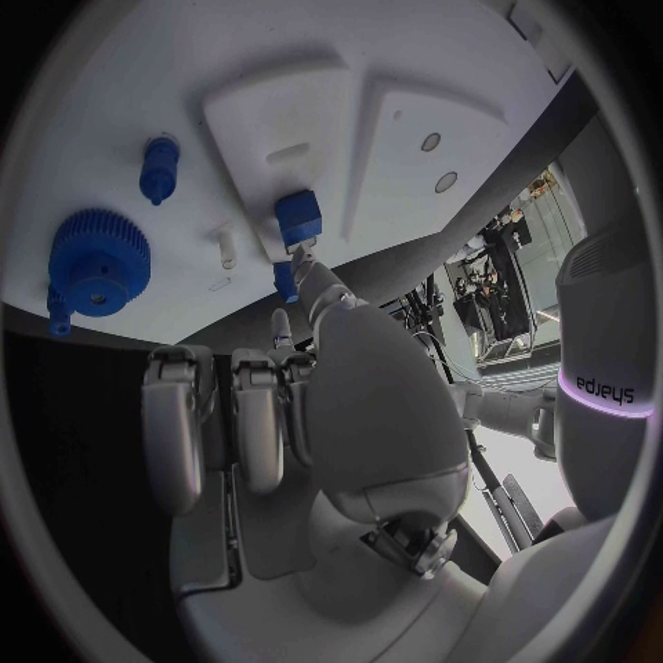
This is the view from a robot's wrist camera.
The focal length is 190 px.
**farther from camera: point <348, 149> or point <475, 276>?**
The more distant is point <475, 276>.

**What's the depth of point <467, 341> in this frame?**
I'd say 270.2 centimeters.

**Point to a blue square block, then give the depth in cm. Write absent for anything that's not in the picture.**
<297, 220>, 8.3 centimeters

